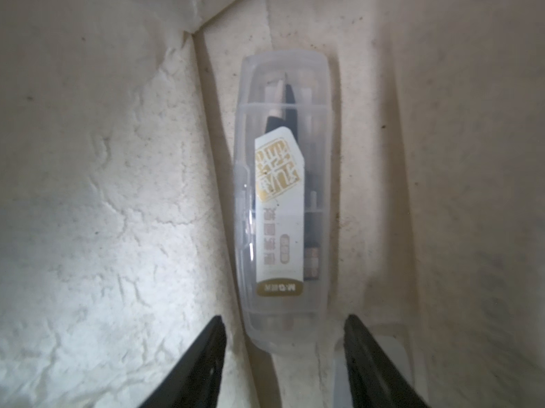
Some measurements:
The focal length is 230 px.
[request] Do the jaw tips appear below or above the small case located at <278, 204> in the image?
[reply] Below.
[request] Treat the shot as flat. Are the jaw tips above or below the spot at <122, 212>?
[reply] Below.
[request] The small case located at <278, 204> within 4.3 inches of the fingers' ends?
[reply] Yes.
